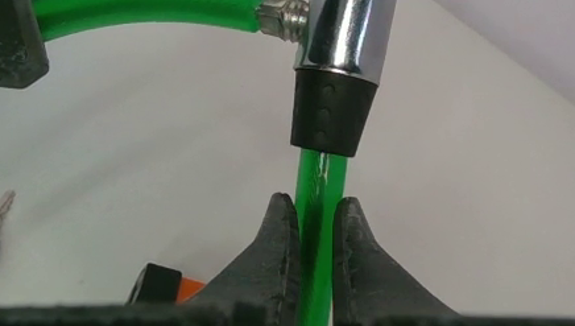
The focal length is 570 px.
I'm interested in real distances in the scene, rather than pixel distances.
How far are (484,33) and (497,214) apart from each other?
25.6 cm

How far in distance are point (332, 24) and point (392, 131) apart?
316mm

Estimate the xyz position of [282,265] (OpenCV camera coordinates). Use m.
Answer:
(-0.001, 0.018, 0.098)

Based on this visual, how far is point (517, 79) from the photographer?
1.808 ft

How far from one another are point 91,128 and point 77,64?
56 millimetres

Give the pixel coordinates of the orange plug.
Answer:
(180, 288)

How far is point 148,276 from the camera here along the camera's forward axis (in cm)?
25.2

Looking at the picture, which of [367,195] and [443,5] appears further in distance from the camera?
[443,5]

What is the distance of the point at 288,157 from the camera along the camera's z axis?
1.263 ft

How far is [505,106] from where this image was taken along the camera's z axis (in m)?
0.515

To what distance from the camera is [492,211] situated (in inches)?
16.53

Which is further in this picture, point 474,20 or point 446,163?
point 474,20

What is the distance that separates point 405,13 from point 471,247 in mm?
268

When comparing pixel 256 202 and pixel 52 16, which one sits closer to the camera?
pixel 52 16

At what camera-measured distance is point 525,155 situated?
1.563 feet

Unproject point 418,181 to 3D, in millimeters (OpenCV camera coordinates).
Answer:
(97, 13, 413)

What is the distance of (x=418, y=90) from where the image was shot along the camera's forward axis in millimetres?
483

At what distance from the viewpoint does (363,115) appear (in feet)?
0.451
